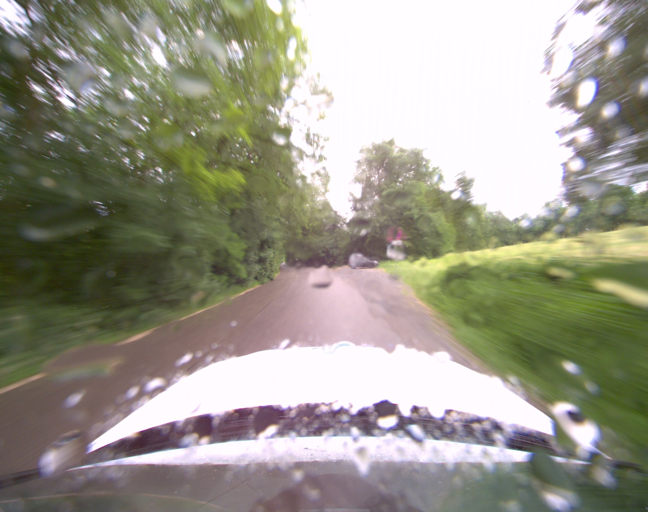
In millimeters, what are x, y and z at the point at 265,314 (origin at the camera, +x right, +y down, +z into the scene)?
(-1797, 1701, 6954)

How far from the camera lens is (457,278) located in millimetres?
8898

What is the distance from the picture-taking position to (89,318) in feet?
16.2

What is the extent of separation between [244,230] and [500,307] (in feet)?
45.5

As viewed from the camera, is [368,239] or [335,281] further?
[368,239]

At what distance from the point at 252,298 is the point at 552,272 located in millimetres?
10700

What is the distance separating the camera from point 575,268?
6.38 metres

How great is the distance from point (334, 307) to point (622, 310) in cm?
565

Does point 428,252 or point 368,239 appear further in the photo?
point 368,239

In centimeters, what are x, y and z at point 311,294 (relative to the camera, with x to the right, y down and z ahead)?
(-73, 168, 1037)

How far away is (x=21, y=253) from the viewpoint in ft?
14.9

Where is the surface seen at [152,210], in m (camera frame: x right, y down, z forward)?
(-3.92, -0.95, 5.38)

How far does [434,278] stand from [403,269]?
9877 mm

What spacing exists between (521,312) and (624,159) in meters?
4.13

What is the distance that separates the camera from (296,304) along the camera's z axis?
811 cm

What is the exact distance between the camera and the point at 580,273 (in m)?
6.23

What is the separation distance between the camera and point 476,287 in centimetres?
636

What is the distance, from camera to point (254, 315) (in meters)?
6.94

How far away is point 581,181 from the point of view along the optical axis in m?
7.18

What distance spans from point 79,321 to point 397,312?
709 cm

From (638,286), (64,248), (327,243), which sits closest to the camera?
(638,286)

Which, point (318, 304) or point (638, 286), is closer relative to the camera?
point (638, 286)

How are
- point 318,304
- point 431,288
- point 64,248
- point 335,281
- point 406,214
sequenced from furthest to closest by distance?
point 406,214
point 335,281
point 431,288
point 318,304
point 64,248
